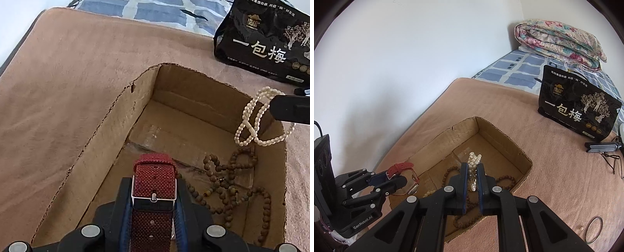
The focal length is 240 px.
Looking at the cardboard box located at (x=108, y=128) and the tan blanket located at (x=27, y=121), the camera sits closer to the cardboard box.
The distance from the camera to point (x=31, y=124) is 0.26 m.
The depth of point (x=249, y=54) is 0.40 m.
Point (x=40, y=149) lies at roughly 0.24 m from the camera.
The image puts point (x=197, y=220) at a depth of 0.09 m.
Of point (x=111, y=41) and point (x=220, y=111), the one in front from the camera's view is point (x=220, y=111).
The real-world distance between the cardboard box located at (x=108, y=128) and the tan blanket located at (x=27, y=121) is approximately 0.12 m.
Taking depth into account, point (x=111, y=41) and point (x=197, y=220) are 0.37 m apart.
